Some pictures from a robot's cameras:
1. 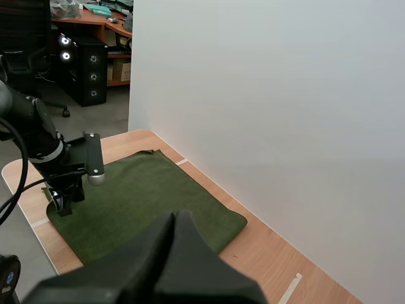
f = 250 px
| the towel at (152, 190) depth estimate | 25.5 in |
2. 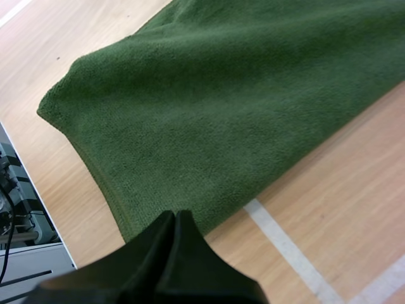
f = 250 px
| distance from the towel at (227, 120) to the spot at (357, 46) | 4.5 in |
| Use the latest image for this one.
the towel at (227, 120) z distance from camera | 7.5 in |
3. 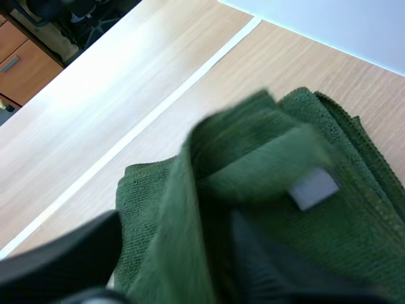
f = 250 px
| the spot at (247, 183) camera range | 5.1 in |
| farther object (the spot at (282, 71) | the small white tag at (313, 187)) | The spot at (282, 71) |
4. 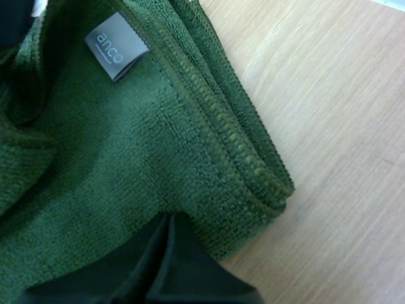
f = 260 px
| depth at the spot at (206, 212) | 4.1 in |
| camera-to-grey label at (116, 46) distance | 5.2 in |
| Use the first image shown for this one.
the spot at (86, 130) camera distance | 79.0 in |
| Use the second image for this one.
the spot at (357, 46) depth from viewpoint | 7.3 in |
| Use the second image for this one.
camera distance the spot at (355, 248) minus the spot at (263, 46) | -1.1 in |
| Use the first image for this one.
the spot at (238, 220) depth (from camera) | 24.9 in |
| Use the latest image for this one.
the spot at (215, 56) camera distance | 5.6 in |
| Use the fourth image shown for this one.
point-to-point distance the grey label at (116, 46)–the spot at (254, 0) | 3.7 in |
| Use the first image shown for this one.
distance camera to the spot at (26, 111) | 13.9 in |
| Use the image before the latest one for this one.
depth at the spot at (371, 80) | 7.2 in |
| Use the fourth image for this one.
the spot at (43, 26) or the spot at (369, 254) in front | The spot at (369, 254) |
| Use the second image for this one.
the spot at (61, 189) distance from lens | 8.8 in |
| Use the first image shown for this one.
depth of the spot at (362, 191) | 18.7 in |
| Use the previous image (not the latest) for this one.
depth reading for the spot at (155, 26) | 13.2 in |
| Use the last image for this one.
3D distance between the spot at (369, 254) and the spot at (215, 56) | 4.6 in |
